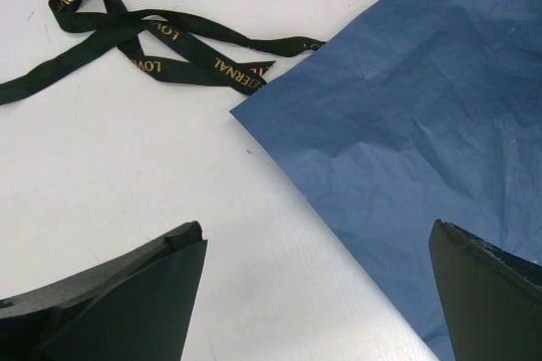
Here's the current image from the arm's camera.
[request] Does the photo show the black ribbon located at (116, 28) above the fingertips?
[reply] Yes.
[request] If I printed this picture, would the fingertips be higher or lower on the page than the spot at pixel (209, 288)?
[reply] The fingertips are higher in the picture.
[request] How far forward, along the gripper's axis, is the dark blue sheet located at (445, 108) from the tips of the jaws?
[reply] It's 21.4cm.
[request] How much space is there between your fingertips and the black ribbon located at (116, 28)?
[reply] I'd put it at 37.8cm.
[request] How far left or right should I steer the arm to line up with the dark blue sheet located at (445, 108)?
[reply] It's 11.9cm right.
